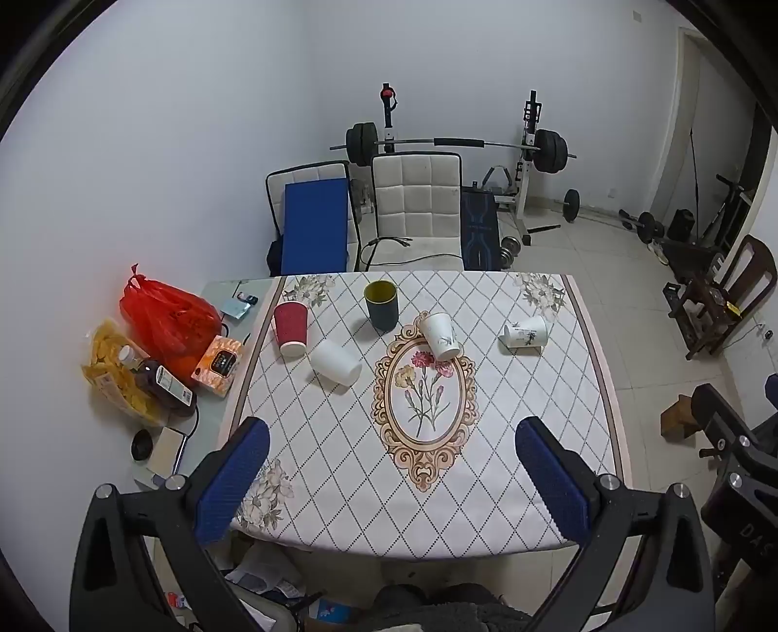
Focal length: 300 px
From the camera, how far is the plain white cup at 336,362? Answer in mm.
616
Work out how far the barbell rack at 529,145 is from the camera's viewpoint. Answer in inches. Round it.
66
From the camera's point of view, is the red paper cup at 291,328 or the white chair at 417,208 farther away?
white chair
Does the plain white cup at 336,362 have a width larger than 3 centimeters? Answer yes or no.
Yes
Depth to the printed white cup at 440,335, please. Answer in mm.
638
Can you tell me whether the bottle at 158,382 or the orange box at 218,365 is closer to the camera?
bottle
